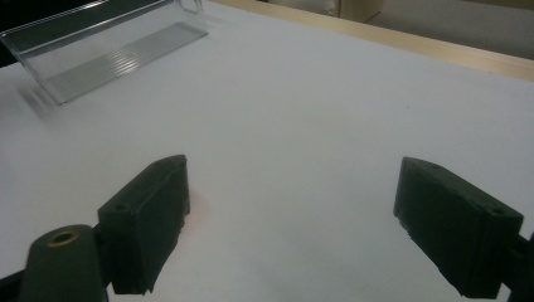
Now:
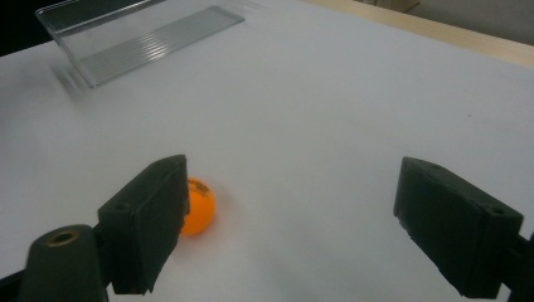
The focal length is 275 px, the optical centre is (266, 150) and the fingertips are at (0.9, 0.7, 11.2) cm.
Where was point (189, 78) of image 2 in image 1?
[156, 90]
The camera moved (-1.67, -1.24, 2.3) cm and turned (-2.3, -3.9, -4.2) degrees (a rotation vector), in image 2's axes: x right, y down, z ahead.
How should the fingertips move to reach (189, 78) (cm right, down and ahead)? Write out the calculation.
Same point in image 1: (156, 90)
Lens distortion: small
With the camera's turn undone = (156, 90) rotated by (2.3, 3.9, 4.2) degrees = (181, 73)
Parallax in x = 181 - 189 = -8 px, too small to triangulate
Depth: about 34.0 cm
Right of the camera = (x - centre x) * depth / focal length = (189 - 266) * 34.0 / 275 = -9.5 cm
Down from the camera = (y - centre y) * depth / focal length = (78 - 150) * 34.0 / 275 = -8.9 cm
Offset = (right, down, depth) - fingertips = (-9.5, -8.9, 34.0) - (0.9, 0.7, 11.2) = (-10.4, -9.6, 22.8) cm
If I closed now, would that point be between the fingertips? no
